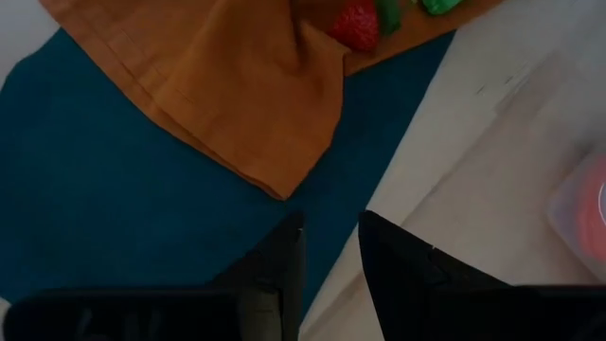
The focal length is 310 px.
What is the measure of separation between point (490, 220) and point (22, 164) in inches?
11.58

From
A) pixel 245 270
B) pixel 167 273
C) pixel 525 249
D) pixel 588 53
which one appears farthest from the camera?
pixel 588 53

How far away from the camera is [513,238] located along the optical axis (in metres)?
0.200

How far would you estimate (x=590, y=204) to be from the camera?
0.682 ft

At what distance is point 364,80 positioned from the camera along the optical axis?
210 mm

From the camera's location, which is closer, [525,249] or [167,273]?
[167,273]

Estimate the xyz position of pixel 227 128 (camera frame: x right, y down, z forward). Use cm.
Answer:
(-4.7, -2.8, 18.6)

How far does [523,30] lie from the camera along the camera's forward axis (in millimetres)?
231

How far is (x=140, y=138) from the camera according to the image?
0.190 metres

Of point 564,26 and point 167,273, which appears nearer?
point 167,273

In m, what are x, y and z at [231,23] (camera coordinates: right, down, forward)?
(-0.045, -0.091, 0.184)

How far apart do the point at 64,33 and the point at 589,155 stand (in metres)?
0.368

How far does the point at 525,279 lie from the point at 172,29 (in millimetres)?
283

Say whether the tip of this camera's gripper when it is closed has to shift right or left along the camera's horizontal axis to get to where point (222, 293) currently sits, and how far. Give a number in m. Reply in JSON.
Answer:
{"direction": "left", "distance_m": 0.019}

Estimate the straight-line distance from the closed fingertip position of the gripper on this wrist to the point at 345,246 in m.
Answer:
0.086

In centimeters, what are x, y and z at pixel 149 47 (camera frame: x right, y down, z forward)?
(-10.3, -8.3, 20.0)

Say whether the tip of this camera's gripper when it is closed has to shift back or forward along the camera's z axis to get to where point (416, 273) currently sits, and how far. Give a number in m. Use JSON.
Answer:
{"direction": "back", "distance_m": 0.046}

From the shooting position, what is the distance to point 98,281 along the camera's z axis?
0.567ft

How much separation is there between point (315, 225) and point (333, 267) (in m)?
0.028

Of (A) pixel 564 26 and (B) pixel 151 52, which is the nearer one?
(B) pixel 151 52

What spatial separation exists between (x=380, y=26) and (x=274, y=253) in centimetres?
17.6

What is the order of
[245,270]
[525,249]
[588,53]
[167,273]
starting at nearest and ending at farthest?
[245,270]
[167,273]
[525,249]
[588,53]

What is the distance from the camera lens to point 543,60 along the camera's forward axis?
0.227 meters

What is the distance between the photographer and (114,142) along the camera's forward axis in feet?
0.616

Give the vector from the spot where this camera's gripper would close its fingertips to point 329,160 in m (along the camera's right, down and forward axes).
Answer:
(0.005, -0.027, 0.087)

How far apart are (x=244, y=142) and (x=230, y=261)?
72 millimetres

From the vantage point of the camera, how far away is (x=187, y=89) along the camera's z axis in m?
0.180
